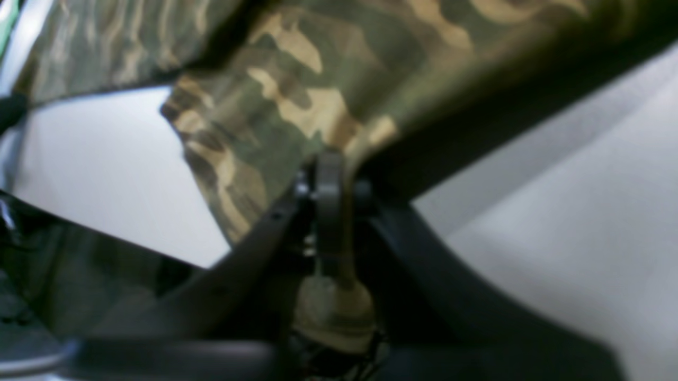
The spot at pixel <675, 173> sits 7.2 cm from the camera.
